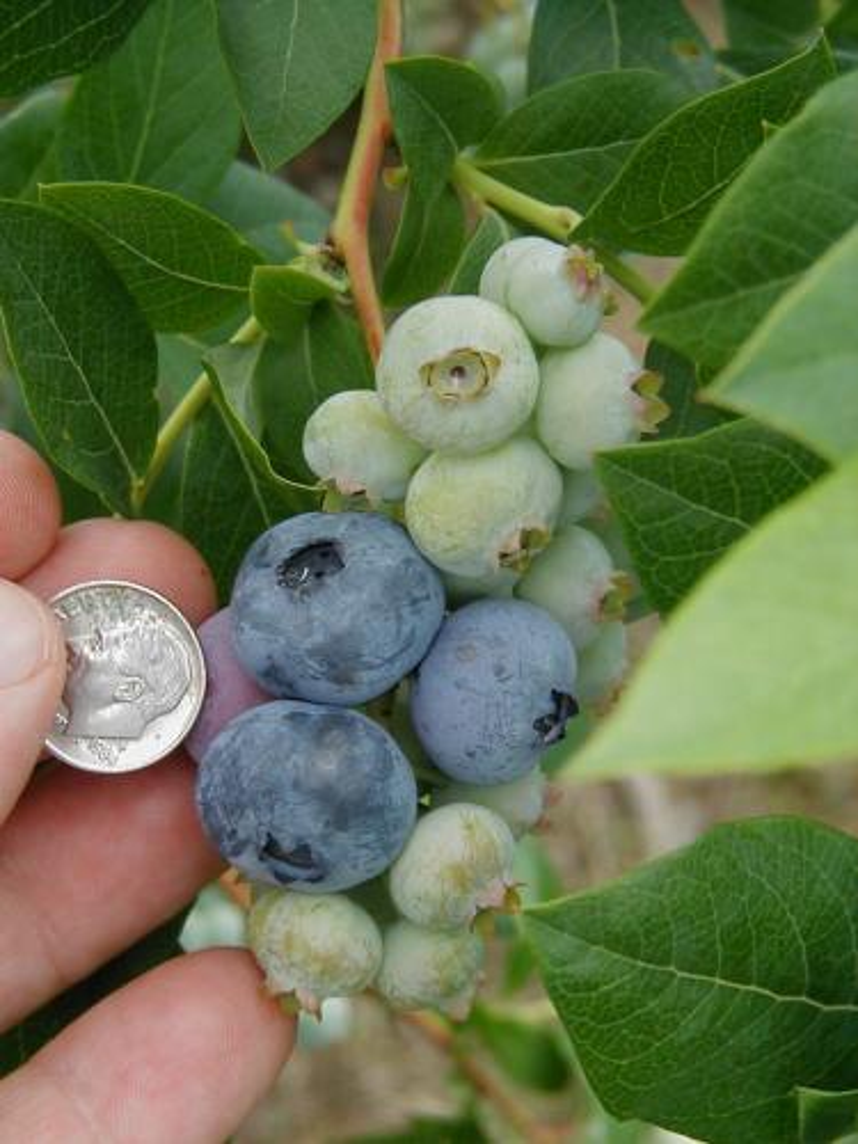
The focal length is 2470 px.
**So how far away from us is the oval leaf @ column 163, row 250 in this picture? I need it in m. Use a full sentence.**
From where the picture was taken, the oval leaf @ column 163, row 250 is about 0.257 meters away.

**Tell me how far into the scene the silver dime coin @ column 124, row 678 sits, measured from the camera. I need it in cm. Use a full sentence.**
The range from the camera to the silver dime coin @ column 124, row 678 is 25.8 centimeters.

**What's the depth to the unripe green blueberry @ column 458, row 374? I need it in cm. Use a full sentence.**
From where the picture was taken, the unripe green blueberry @ column 458, row 374 is about 21.7 centimeters away.

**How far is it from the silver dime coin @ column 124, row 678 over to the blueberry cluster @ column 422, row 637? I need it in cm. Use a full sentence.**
The real-world distance between the silver dime coin @ column 124, row 678 and the blueberry cluster @ column 422, row 637 is approximately 4.3 centimeters.

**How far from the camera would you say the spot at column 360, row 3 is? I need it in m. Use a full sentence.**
Seen from the camera, the spot at column 360, row 3 lies at a depth of 0.249 meters.

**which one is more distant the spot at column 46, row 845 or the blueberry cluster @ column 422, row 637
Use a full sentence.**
Measured from the camera, the farther of the spot at column 46, row 845 and the blueberry cluster @ column 422, row 637 is the spot at column 46, row 845.

